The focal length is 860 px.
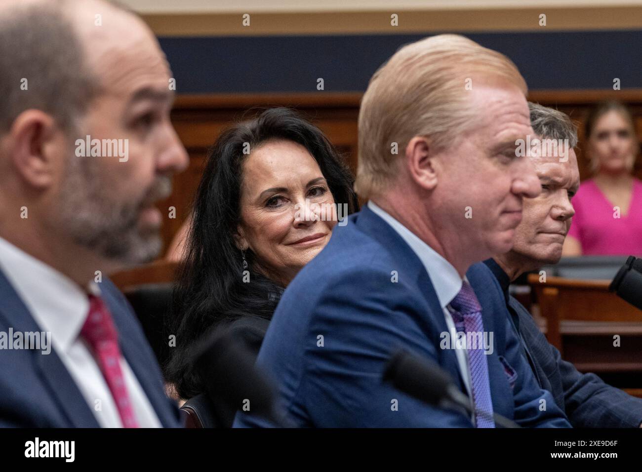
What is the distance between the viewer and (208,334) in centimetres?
179

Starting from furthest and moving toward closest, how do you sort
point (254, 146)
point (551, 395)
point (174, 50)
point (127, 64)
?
point (174, 50), point (254, 146), point (551, 395), point (127, 64)

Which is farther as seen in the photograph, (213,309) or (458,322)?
(213,309)

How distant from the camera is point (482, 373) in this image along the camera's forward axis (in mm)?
1303

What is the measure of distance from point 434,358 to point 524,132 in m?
0.37

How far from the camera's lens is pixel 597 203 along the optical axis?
3.75 meters

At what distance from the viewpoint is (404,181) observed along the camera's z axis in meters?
1.33

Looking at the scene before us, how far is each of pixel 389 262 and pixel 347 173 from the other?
1.01 metres

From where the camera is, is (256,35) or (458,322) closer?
(458,322)

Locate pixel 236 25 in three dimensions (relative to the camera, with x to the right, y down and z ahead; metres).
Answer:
(-0.50, -1.26, 5.13)

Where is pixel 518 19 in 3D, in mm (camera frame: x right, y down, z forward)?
(1182, -1297, 5137)

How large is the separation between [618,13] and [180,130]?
269 cm

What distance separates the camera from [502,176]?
51.2 inches

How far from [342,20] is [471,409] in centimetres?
444

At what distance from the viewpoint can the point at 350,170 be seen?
2303 mm

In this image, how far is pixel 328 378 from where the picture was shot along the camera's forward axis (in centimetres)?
119

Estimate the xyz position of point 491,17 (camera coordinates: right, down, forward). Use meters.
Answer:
(1.02, -1.31, 5.14)

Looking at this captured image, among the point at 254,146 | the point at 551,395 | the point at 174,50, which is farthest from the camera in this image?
the point at 174,50

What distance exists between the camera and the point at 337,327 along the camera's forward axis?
119 centimetres

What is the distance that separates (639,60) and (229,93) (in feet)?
8.10

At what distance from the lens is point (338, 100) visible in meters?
5.09

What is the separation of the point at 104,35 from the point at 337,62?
439 cm
